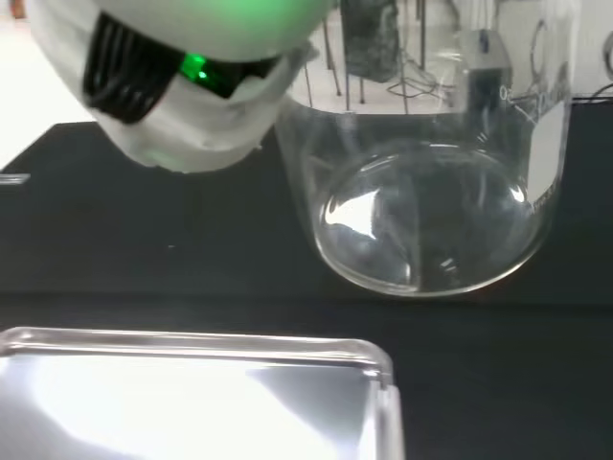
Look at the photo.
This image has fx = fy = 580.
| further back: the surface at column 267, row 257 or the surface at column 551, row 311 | The surface at column 267, row 257 |
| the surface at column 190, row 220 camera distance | 19.4 in |
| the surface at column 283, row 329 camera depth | 14.8 in |
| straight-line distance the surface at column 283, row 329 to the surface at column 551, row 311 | 6.7 in |
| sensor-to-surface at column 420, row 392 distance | 12.8 in |
